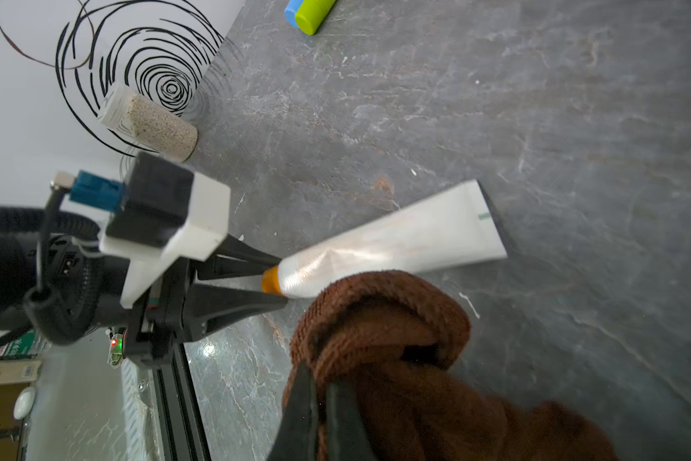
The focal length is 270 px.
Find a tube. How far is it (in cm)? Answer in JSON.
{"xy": [440, 233], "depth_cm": 16.7}
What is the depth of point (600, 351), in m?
0.12
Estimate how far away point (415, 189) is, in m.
0.20
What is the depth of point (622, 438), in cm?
11.3
